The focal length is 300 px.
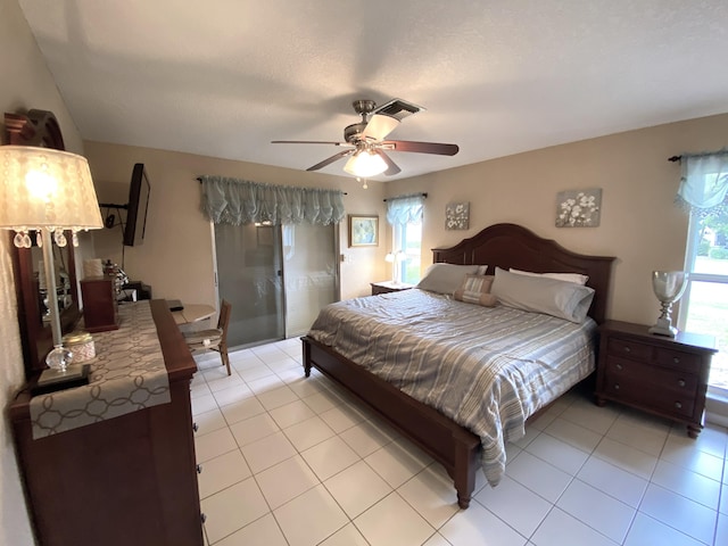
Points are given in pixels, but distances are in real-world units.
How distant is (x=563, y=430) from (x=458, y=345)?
1.23 metres

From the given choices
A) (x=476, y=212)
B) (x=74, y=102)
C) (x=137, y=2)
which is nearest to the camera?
(x=137, y=2)

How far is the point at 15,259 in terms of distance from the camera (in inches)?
41.3

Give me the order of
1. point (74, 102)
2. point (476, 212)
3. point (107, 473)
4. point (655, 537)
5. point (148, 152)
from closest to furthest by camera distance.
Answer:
1. point (107, 473)
2. point (655, 537)
3. point (74, 102)
4. point (148, 152)
5. point (476, 212)

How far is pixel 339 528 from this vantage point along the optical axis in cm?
158

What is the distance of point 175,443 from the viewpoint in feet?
3.58

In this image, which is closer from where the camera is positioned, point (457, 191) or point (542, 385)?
point (542, 385)

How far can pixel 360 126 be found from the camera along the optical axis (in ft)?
7.11

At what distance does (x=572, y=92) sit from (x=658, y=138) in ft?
4.11

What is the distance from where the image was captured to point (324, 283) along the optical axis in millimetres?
4770

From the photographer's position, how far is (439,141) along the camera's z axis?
2.99m

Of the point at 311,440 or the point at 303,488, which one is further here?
the point at 311,440

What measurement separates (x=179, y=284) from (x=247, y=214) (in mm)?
1132

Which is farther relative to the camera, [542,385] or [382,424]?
[382,424]

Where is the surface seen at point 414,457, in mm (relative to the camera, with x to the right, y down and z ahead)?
(347, 1269, 2076)

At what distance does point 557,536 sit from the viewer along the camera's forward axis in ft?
5.01

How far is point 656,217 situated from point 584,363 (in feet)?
4.67

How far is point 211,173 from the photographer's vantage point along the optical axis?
354cm

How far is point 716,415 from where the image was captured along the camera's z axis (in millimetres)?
2379

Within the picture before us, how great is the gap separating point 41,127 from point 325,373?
99.7 inches

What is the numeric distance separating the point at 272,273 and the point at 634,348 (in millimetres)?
3916

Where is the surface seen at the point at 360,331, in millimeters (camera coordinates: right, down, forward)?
(-34, 501, 2588)

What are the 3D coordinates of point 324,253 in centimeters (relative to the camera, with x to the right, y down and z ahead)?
(-61, -31, 470)
